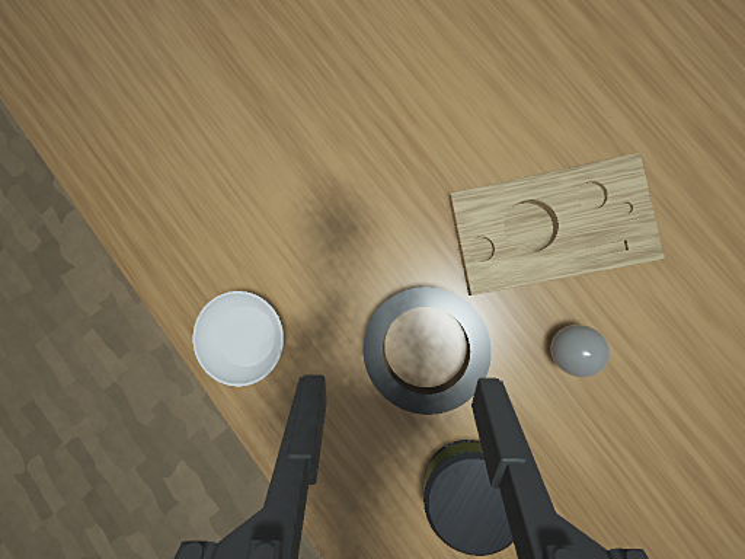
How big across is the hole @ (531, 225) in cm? 5
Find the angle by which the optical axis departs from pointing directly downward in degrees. 6
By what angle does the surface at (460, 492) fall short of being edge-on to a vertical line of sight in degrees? 90
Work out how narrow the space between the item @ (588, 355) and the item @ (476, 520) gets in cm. 9
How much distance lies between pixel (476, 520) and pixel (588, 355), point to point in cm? 16
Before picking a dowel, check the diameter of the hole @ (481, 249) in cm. 2
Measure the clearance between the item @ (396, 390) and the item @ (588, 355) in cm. 5
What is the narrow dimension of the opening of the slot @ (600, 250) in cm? 1
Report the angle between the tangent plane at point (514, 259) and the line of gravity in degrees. 90
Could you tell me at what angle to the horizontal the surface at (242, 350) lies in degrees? 0
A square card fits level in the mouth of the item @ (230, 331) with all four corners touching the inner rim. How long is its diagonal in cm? 8
